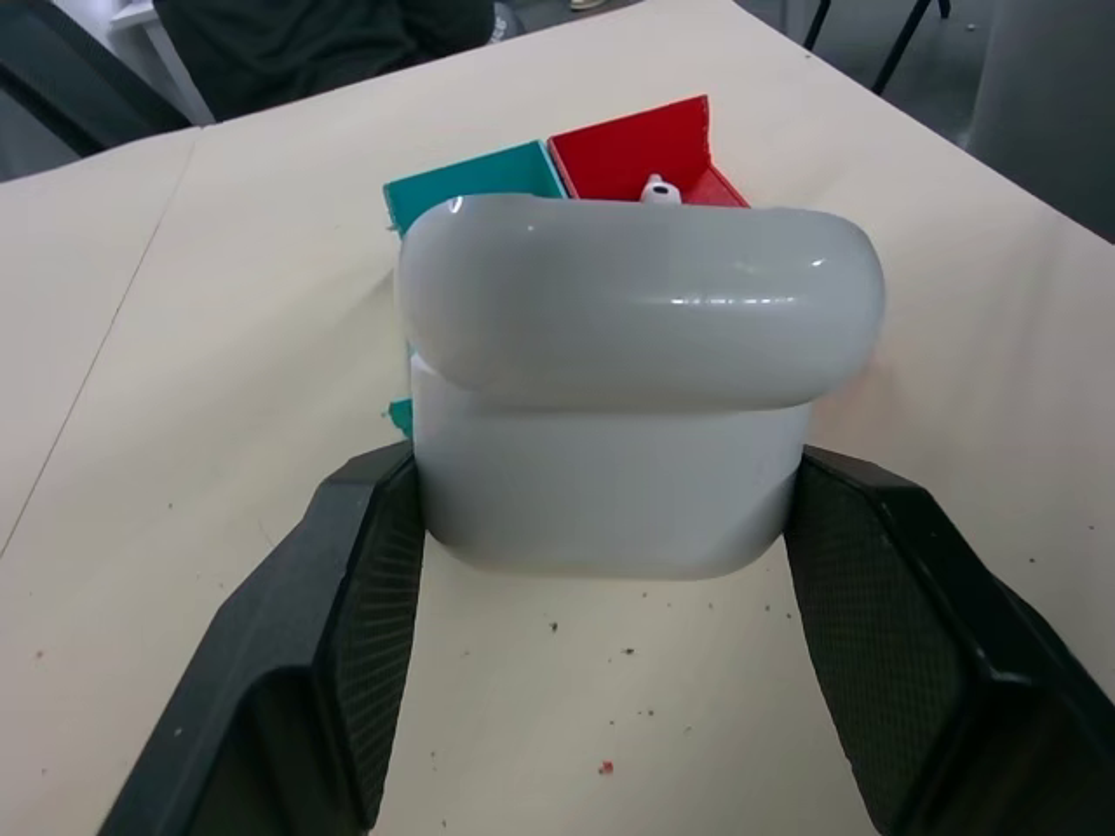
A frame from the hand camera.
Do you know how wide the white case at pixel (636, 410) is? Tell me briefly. Just about 5.0 cm.
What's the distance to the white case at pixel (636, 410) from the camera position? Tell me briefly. Around 8.1 cm.
